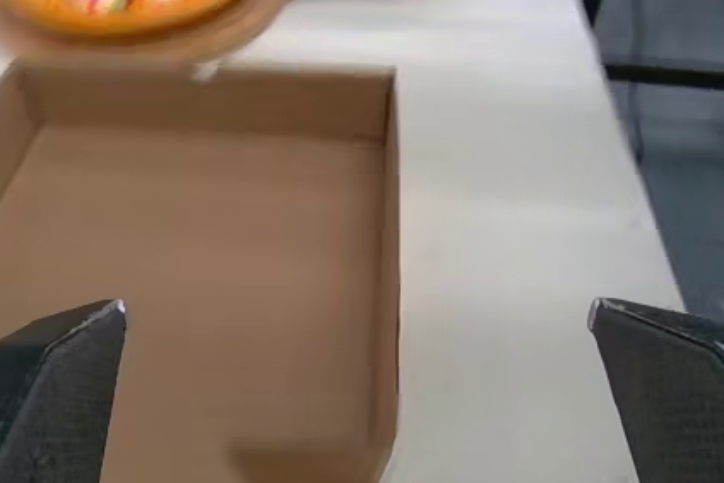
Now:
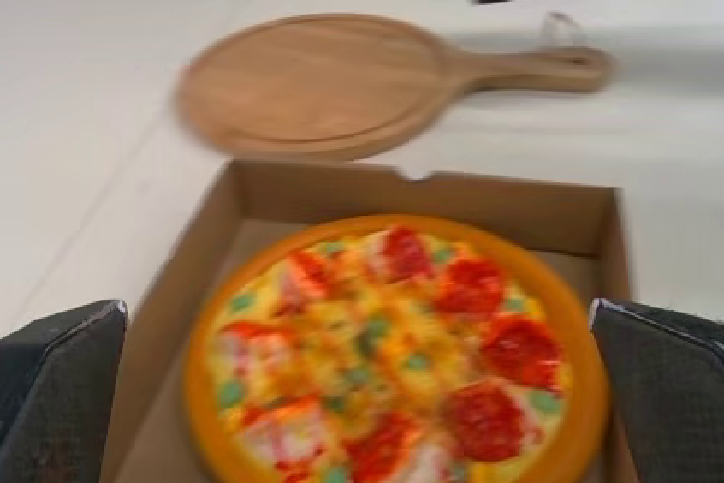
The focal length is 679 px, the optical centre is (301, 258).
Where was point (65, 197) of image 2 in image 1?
out of view
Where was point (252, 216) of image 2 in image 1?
[48, 122]
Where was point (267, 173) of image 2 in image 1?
[59, 77]
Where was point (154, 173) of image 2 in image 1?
out of view
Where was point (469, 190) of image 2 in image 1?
[262, 84]
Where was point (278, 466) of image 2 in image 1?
hidden
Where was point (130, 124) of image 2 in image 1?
out of view
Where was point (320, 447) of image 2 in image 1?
hidden
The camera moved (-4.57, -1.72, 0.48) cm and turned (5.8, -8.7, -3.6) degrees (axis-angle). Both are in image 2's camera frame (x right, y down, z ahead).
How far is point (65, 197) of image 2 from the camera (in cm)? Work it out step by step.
Same point in image 1: out of view, so can't triangulate
Depth ≈ 40.4 cm
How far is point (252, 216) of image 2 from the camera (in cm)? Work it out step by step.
Same point in image 1: (48, 122)
Lens distortion: small
Corrected for the turn = (48, 122) rotated by (-5.8, 8.7, 3.6) degrees = (169, 185)
Disparity in x = 169 − 252 = -83 px
Pixels from centre = 169 − 301 = -132 px
Depth = (focal length × move right − pixels from centre × move ahead) ÷ disparity = (679 × (-4.57) − (-132) × 0.48) ÷ (-83) = (-3103.03 − (-63.36)) ÷ (-83) = -3039.67 ÷ (-83) = 36.6 cm
